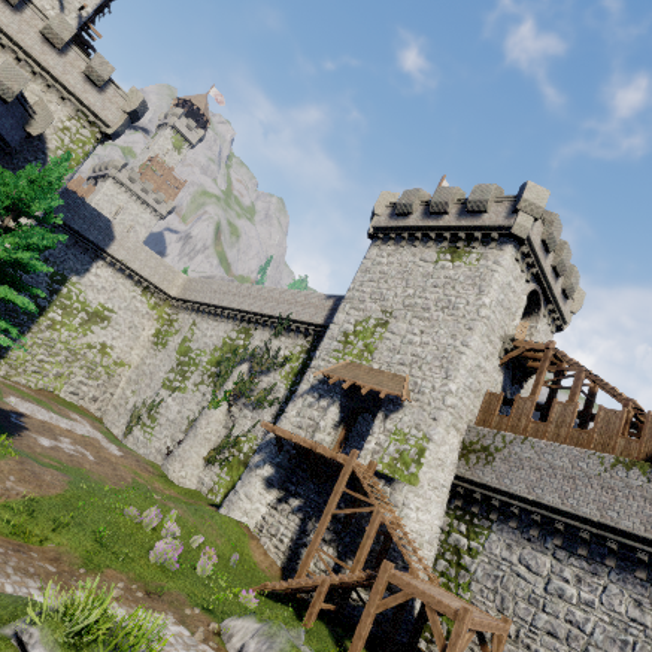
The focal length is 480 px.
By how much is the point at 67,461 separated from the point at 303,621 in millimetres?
15895

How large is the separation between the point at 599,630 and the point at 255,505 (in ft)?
53.2

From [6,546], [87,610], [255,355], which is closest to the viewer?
[87,610]

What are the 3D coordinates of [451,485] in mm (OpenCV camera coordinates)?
(6231, 7809, 23348)

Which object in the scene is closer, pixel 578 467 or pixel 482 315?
pixel 578 467

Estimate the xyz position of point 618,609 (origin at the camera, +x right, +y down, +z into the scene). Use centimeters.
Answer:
(985, 949, 1574)

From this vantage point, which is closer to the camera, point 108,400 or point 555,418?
point 555,418

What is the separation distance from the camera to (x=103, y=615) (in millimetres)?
8655

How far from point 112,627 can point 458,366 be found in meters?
17.9

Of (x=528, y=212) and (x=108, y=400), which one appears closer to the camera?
(x=528, y=212)

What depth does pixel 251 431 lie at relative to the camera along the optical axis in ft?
109

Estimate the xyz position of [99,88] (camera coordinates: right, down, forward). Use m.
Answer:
(-15.86, -16.78, 34.17)

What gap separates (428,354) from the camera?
24487mm

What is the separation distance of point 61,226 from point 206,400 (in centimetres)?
1946

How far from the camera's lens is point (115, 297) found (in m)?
45.6

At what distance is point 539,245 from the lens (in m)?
26.3

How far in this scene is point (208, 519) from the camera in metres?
22.7

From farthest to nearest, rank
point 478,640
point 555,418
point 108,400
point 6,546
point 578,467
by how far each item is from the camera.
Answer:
1. point 108,400
2. point 555,418
3. point 578,467
4. point 478,640
5. point 6,546

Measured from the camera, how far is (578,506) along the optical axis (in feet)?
58.7

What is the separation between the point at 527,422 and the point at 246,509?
1497 centimetres

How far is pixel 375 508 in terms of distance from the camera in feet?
65.2

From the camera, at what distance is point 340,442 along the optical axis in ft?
86.1

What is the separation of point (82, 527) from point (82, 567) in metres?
1.97
